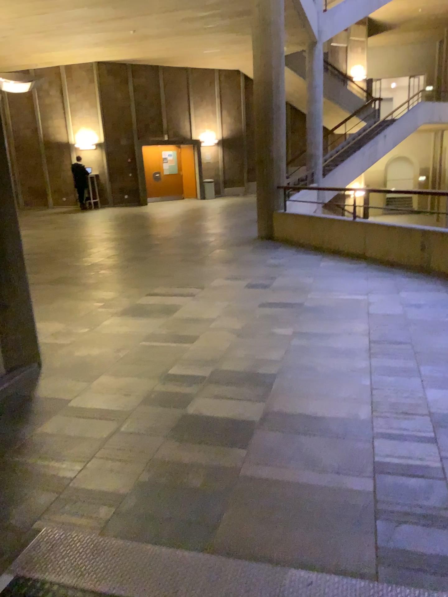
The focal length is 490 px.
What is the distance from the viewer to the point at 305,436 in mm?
2592

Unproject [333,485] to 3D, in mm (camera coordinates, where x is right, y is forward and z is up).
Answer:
(492, 2199, -859)

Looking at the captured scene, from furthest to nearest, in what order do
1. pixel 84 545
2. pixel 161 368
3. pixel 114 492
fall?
pixel 161 368 > pixel 114 492 > pixel 84 545

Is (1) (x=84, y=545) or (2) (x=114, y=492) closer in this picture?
(1) (x=84, y=545)

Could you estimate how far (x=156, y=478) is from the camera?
229cm

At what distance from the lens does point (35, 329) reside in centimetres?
450

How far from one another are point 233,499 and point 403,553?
699 mm

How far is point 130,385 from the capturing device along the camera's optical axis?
10.8 ft

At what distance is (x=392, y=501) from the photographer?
209cm

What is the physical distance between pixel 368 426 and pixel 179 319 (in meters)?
2.31

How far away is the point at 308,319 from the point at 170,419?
77.8 inches

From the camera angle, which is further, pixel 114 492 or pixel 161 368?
pixel 161 368

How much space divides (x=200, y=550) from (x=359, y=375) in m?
1.78

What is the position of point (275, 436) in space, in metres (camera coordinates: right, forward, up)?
(0.28, 2.61, -0.76)

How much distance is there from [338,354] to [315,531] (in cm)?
184

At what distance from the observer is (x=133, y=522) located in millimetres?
2010

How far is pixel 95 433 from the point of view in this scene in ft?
8.83

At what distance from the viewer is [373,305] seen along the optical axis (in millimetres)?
4684

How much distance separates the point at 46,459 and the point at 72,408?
54cm

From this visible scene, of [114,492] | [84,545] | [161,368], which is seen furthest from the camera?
[161,368]

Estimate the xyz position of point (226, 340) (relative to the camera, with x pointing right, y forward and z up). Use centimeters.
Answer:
(3, 402, -39)

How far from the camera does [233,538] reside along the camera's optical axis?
1908 millimetres
